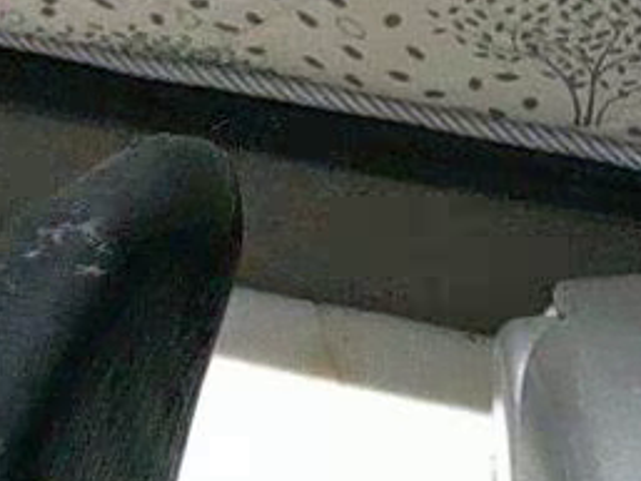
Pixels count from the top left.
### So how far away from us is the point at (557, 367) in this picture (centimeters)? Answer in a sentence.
Relative to the camera, the point at (557, 367) sits at a depth of 21.0 cm.

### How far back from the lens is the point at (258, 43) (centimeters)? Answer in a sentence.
The depth of the point at (258, 43) is 36.5 cm.

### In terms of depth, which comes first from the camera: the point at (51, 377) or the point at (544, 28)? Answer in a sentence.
Between the point at (51, 377) and the point at (544, 28), the lens is nearest to the point at (51, 377).

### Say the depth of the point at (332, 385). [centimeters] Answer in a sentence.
The camera sees the point at (332, 385) at a depth of 55.1 cm.

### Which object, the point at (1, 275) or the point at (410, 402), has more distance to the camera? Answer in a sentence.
Depth comparison of the point at (1, 275) and the point at (410, 402): the farther is the point at (410, 402).

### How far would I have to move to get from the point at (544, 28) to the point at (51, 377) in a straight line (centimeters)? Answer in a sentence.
The segment joining the point at (544, 28) and the point at (51, 377) has a length of 25.5 cm.

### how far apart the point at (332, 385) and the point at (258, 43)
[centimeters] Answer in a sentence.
The straight-line distance between the point at (332, 385) and the point at (258, 43) is 23.8 cm.

